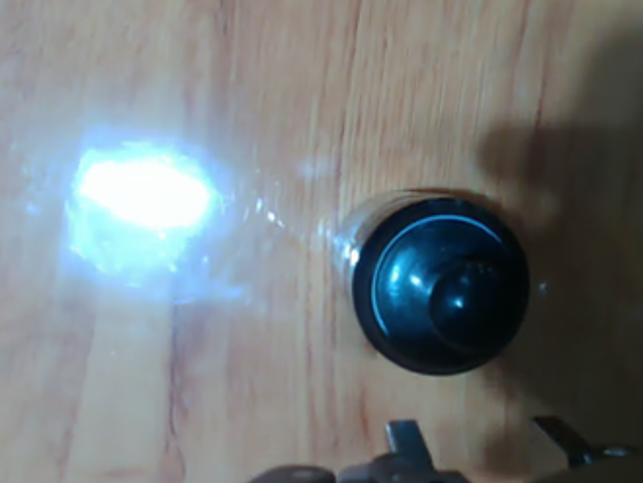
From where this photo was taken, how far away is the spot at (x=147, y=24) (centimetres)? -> 41.5 cm
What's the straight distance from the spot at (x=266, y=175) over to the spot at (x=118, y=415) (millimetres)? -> 136 mm
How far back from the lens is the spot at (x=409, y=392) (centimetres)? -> 43.2 cm
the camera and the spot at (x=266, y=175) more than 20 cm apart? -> yes
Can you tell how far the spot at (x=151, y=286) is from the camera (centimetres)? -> 42.3 cm
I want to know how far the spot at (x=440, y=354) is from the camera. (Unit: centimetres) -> 30.4 cm
